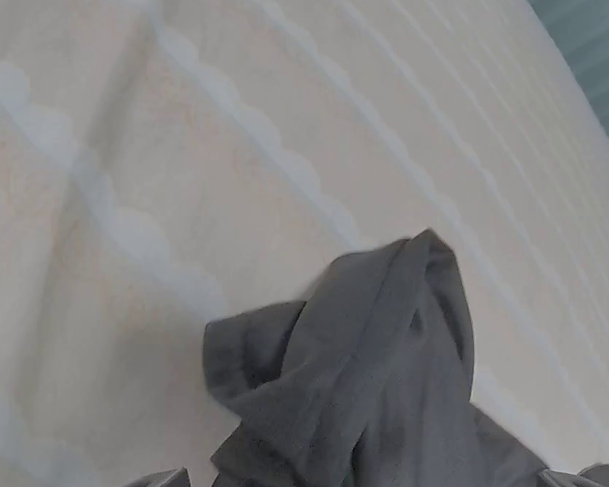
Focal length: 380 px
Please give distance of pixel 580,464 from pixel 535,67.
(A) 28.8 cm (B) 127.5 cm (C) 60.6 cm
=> C
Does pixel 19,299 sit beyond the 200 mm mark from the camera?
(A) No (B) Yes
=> A
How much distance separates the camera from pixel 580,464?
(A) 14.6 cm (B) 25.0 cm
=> B
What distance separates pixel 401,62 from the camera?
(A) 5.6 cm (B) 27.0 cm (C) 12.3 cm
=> B
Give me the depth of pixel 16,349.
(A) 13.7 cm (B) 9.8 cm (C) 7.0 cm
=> B
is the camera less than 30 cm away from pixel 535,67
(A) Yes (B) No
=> B
